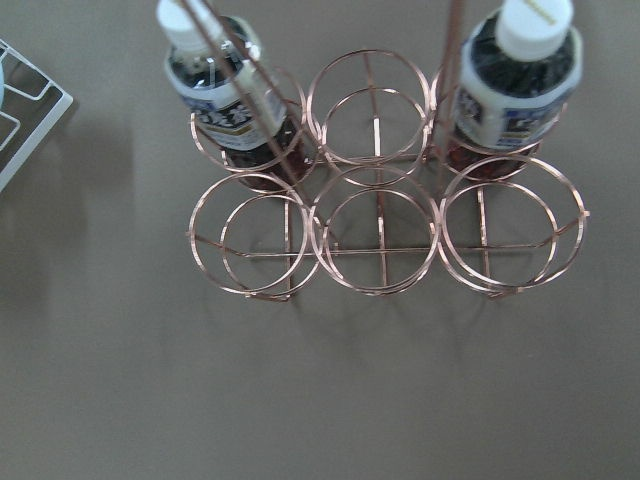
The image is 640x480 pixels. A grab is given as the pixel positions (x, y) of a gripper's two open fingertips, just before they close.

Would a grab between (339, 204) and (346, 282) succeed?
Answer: No

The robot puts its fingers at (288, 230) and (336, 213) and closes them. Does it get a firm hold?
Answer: Yes

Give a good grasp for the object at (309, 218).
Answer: [[318, 206], [320, 283]]

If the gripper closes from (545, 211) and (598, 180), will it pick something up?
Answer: Yes

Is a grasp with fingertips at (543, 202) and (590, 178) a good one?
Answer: Yes

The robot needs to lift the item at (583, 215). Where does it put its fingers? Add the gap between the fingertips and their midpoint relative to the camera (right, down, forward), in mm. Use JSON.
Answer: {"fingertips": [[561, 208], [584, 190]], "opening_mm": 25, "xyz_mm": [214, -36, 393]}

